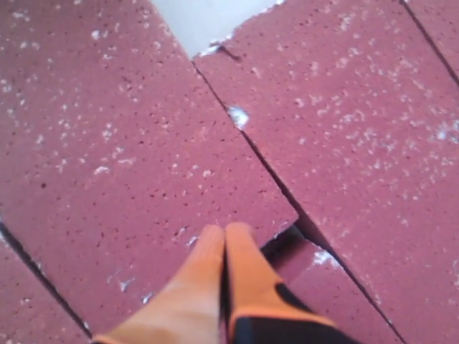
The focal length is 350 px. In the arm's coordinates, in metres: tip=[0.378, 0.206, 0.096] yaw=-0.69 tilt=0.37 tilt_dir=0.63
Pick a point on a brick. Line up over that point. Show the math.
Brick: pixel (125, 157)
Going straight down, the gripper lands at: (213, 217)
Gap right in the image ≈ -0.045 m
Gap up in the image ≈ 0.030 m
Image right, in the arm's axes = (cos(yaw), sin(yaw)) = (cos(-0.69), sin(-0.69)) = (0.771, -0.637)
Image up, in the arm's axes = (-sin(yaw), cos(yaw)) = (0.637, 0.771)
Move = gap right × image right + gap up × image up = -0.045 × (0.771, -0.637) + 0.030 × (0.637, 0.771) = (-0.016, 0.052) m
New position = tip + move = (0.378, 0.206) + (-0.016, 0.052) = (0.362, 0.258) m
Distance to move = √((-0.016)² + 0.052²) = 0.054 m
Lined up to begin with (within 0.02 m)? 0.054 ≥ 0.02, so no
